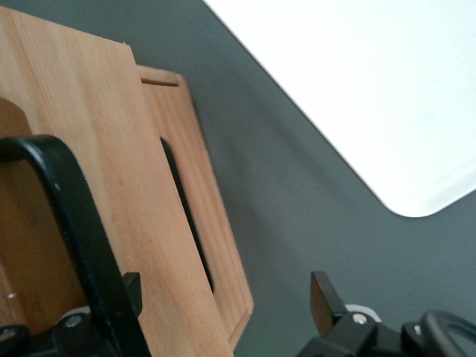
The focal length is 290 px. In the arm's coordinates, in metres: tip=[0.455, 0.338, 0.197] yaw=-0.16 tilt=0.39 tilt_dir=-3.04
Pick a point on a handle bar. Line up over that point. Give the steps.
Handle bar: pixel (71, 209)
Where the gripper would land: (299, 184)
Gap right in the image ≈ -0.026 m
Gap up in the image ≈ 0.056 m, ignoring height (the point only appears below the landing spot because of the viewpoint)
Image right, in the arm's axes = (cos(yaw), sin(yaw)) = (cos(-0.16), sin(-0.16)) = (0.987, -0.159)
Image up, in the arm's axes = (-sin(yaw), cos(yaw)) = (0.159, 0.987)
Move = gap right × image right + gap up × image up = -0.026 × (0.987, -0.159) + 0.056 × (0.159, 0.987) = (-0.017, 0.059) m
Goal = tip + move = (0.455, 0.338) + (-0.017, 0.059) = (0.438, 0.397) m
Length of the move = √((-0.017)² + 0.059²) = 0.061 m
Lined up before moving (within 0.02 m)? 0.061 ≥ 0.02, so no
